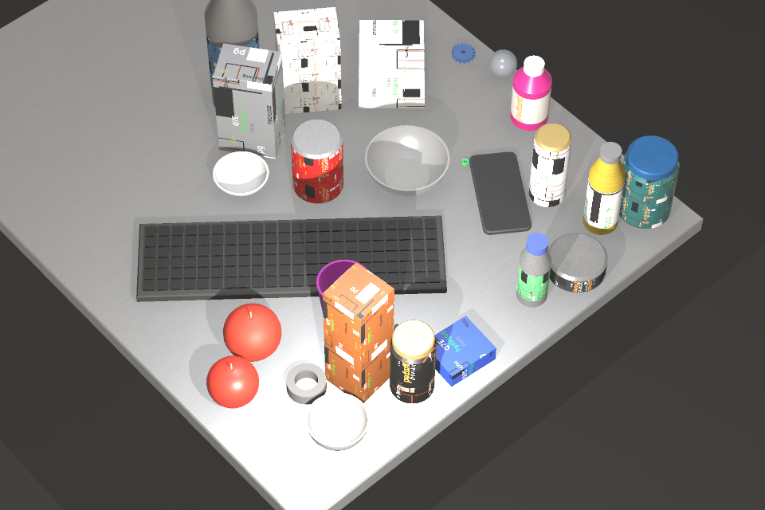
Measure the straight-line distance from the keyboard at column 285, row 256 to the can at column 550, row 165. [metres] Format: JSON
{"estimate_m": 0.40}
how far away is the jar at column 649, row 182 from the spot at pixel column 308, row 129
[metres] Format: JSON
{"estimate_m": 0.49}
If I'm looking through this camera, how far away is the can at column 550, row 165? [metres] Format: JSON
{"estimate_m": 2.81}
